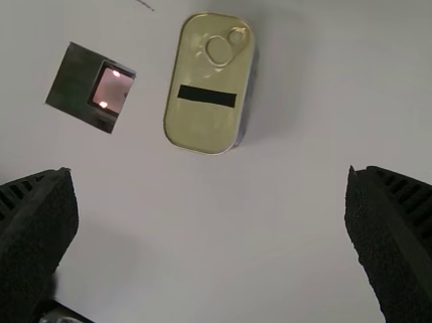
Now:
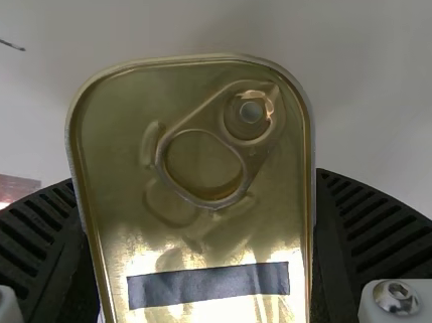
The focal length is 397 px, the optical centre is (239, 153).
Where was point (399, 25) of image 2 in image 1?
[326, 42]
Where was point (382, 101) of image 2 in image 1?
[311, 77]
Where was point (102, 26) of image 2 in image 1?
[190, 9]
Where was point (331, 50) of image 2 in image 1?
[291, 46]
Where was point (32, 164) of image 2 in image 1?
[135, 64]
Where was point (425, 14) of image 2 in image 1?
[340, 40]
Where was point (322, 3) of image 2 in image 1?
[292, 23]
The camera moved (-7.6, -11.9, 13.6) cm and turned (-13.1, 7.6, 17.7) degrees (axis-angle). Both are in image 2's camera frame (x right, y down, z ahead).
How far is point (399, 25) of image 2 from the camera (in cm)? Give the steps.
In image 1: (326, 42)
Lens distortion: small
Corrected for the turn = (326, 42) rotated by (13.1, -7.6, -17.7) degrees = (223, -76)
Shift in x = 223 - 399 = -176 px
Pixels from centre = 223 - 239 = -16 px
Depth = (focal length * move right - pixels from centre * move ahead) / shift = (397 * (-7.6) - (-16) * 13.6) / (-176) = (-3017.2 - (-217.6)) / (-176) = -2799.6 / (-176) = 15.9 cm
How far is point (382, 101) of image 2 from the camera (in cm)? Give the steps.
In image 1: (311, 77)
Lens distortion: small
Corrected for the turn = (311, 77) rotated by (13.1, -7.6, -17.7) degrees = (219, -32)
Shift in x = 219 - 382 = -163 px
Pixels from centre = 219 - 239 = -20 px
Depth = (focal length * move right - pixels from centre * move ahead) / shift = (397 * (-7.6) - (-20) * 13.6) / (-163) = (-3017.2 - (-272)) / (-163) = -2745.2 / (-163) = 16.8 cm
